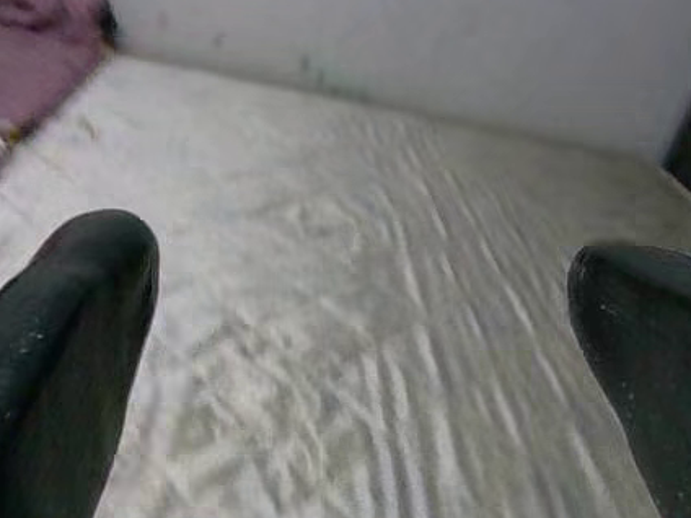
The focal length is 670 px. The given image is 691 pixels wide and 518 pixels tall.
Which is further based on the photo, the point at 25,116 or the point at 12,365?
the point at 25,116

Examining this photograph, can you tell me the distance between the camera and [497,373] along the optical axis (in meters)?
0.739

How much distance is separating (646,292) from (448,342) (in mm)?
689

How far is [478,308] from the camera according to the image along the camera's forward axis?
2.751ft

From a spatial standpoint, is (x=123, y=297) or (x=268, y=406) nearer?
(x=123, y=297)

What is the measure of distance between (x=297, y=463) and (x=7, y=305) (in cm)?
52.8

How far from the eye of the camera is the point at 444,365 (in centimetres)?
72.9

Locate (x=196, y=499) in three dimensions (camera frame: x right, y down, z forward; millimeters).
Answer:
(-115, 185, 520)

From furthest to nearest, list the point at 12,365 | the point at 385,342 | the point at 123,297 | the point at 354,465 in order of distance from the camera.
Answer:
the point at 385,342, the point at 354,465, the point at 123,297, the point at 12,365

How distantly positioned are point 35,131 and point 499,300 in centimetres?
69.4

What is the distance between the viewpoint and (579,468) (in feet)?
2.138

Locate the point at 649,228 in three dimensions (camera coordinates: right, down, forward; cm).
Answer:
(54.1, -5.4, 119.4)

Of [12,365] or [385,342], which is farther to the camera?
[385,342]

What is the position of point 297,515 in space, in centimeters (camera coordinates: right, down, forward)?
(-3.8, 20.0, 53.0)

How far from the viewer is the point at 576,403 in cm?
73.1

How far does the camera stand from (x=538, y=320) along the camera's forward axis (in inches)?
33.57

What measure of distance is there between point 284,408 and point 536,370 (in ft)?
1.010

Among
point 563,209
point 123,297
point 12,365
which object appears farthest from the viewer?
point 563,209

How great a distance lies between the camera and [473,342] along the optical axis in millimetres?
776

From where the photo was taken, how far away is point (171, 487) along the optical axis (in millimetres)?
523

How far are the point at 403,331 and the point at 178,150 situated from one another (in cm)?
46.5

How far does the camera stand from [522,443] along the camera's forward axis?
65.9 cm

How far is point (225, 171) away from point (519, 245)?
453 mm
